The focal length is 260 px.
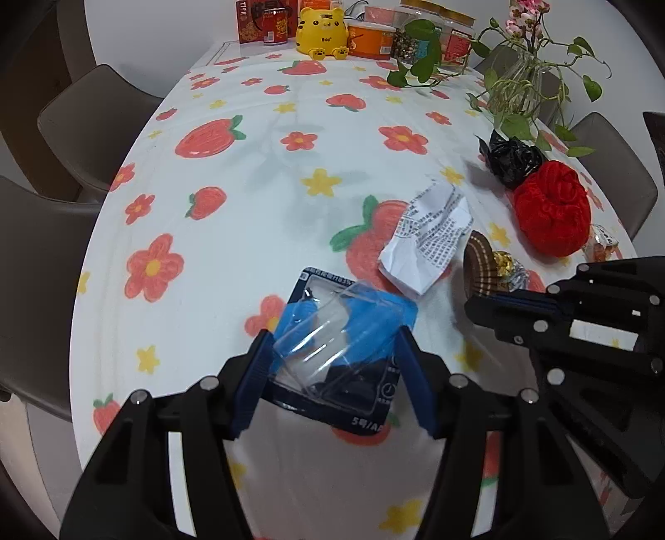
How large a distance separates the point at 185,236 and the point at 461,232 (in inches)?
7.12

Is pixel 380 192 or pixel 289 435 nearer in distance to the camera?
pixel 289 435

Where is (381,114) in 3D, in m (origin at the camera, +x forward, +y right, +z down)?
(0.252, 0.053, -0.180)

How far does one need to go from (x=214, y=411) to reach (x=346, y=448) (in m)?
0.078

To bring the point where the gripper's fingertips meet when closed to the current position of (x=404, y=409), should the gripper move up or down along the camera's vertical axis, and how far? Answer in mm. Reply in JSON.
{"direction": "down", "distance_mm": 40}

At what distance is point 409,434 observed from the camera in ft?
0.366

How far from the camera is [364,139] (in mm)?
223

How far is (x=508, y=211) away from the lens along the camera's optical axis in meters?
0.195

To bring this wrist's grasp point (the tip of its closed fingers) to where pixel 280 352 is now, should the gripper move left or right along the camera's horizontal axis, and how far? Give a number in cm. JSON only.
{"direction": "left", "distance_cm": 2.6}

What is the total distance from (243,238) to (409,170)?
149 mm

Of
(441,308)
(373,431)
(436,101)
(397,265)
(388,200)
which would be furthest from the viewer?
(436,101)

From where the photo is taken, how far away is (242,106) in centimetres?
25.1

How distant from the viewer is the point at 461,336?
5.45 inches

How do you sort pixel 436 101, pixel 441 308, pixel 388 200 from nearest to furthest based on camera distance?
pixel 441 308 → pixel 388 200 → pixel 436 101

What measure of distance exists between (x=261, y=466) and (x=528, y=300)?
0.518ft

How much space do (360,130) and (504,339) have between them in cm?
22.6

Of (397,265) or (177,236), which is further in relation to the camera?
(177,236)

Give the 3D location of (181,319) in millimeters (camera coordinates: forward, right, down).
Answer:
(132, -93, 30)

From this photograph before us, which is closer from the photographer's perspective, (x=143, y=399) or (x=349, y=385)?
(x=143, y=399)

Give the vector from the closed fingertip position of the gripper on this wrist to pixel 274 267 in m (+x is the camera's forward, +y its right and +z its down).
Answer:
(0.022, -0.037, -0.037)

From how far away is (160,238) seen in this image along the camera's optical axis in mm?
157

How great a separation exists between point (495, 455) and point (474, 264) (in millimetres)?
121

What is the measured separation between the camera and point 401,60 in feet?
1.313

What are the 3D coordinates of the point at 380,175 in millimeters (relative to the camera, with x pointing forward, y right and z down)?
(198, 37, -78)

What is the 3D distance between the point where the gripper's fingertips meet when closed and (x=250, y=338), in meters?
0.046

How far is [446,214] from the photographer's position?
135mm

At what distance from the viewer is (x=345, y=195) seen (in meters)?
0.184
